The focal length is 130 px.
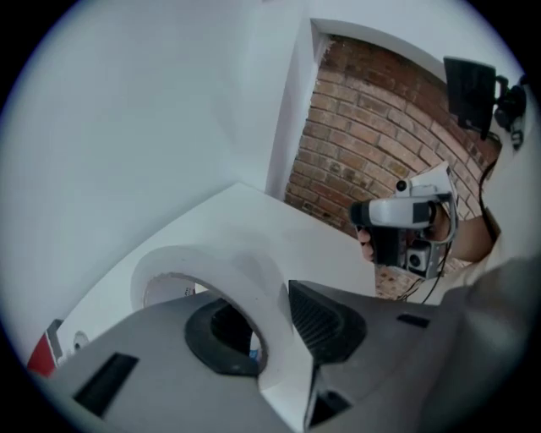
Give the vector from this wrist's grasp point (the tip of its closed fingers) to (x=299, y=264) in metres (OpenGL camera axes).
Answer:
(0.067, -0.068, -0.208)

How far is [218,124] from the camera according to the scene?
1.095ft

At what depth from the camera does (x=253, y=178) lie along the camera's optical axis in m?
0.504

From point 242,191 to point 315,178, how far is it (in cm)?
35.8

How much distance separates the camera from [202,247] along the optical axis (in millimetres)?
299

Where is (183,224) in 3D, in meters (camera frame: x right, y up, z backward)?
(-0.259, -0.019, -0.332)

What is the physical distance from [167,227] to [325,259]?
47.1 cm

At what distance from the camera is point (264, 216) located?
41.5cm

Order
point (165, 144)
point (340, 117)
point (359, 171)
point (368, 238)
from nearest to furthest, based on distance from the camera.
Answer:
point (368, 238) < point (165, 144) < point (340, 117) < point (359, 171)

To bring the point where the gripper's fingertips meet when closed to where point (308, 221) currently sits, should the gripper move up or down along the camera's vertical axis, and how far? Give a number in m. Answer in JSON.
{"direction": "up", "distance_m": 0.040}

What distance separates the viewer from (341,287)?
0.290m

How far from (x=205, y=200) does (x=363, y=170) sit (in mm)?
648

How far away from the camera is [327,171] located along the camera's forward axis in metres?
0.544

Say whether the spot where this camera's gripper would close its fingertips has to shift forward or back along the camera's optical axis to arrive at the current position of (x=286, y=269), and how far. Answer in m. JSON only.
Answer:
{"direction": "forward", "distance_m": 0.192}

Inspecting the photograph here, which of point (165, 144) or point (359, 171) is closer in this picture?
point (165, 144)

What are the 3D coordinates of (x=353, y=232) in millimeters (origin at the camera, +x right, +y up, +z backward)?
(461, -79, -636)

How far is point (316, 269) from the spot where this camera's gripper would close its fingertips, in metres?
0.250

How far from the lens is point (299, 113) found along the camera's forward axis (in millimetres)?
422

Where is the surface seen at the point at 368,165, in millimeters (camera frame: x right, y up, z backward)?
(414, 225, -443)

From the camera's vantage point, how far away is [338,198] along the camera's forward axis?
0.587 meters

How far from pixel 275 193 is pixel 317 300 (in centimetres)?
57.6

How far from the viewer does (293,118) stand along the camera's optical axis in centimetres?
40.8

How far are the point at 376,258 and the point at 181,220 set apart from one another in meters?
0.462

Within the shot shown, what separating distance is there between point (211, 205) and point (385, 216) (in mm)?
441

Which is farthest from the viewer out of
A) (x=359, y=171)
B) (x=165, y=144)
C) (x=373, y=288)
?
(x=359, y=171)

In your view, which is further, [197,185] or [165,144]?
[197,185]

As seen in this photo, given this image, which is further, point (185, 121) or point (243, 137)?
point (243, 137)
